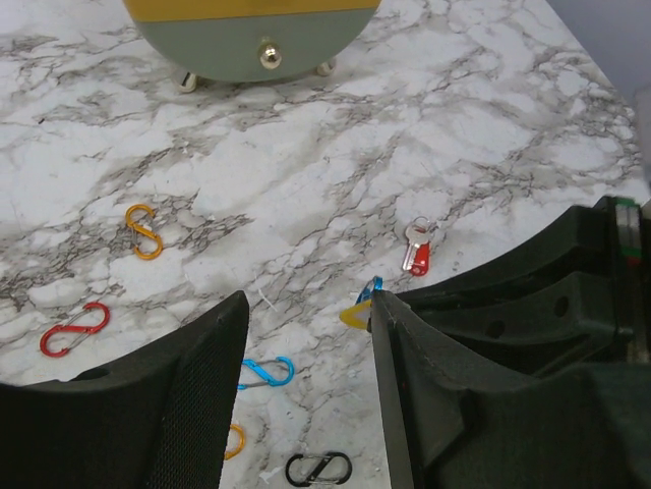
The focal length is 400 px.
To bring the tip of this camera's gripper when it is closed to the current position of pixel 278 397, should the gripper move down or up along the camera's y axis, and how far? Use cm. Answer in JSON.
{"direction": "down", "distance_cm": 9.9}

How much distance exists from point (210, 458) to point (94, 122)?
37.8 cm

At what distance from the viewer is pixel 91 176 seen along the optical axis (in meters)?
0.352

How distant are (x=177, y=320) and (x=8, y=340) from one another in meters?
0.119

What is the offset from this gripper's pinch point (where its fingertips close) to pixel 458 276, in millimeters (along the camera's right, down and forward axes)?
(71, -5, 47)

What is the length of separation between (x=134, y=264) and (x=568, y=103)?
1.837 ft

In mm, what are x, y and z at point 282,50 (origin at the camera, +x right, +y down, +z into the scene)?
(-45, -190, 379)

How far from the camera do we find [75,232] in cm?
33.1

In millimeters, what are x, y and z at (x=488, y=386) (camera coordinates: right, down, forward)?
(25, 21, 61)

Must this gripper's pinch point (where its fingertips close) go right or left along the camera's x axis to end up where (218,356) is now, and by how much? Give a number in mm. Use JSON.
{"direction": "left", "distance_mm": 22}

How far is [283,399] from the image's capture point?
1.036 feet

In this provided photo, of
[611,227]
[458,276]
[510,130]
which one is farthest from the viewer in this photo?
[510,130]

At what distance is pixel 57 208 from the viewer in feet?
1.100

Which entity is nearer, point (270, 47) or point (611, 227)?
point (611, 227)

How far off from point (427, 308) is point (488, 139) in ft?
1.126

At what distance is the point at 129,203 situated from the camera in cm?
35.0

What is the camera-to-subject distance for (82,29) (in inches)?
16.15

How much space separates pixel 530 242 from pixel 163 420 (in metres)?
0.154

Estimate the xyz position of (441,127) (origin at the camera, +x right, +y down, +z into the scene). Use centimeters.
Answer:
(13.1, -14.2, 46.1)

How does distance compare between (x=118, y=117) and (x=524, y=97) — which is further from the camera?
(x=524, y=97)

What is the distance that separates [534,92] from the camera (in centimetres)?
52.1

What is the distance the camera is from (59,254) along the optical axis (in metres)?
0.322

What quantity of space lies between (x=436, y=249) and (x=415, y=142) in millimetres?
129

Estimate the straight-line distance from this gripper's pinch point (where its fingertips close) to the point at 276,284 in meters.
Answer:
0.205

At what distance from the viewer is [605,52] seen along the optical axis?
58.9 cm

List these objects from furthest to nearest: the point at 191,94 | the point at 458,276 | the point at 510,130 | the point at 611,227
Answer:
the point at 510,130 → the point at 191,94 → the point at 458,276 → the point at 611,227
